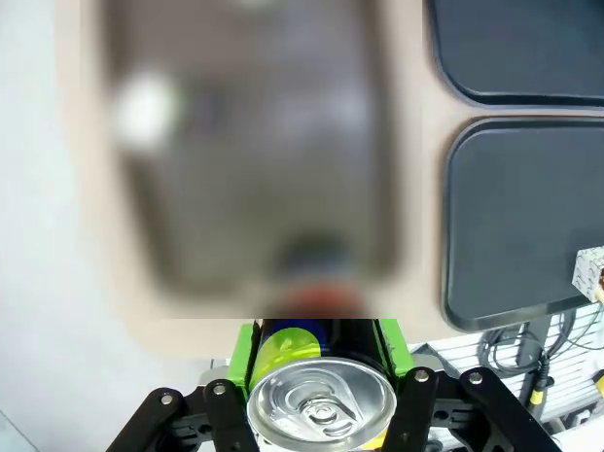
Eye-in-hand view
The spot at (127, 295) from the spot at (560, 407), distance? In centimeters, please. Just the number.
106.7
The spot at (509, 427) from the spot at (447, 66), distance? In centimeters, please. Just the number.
33.4
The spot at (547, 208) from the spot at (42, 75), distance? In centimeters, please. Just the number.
64.2
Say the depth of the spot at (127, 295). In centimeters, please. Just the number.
42.8
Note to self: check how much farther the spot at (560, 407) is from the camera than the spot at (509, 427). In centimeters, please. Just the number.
61.9
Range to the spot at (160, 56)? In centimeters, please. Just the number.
31.8
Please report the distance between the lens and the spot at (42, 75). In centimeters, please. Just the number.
32.4
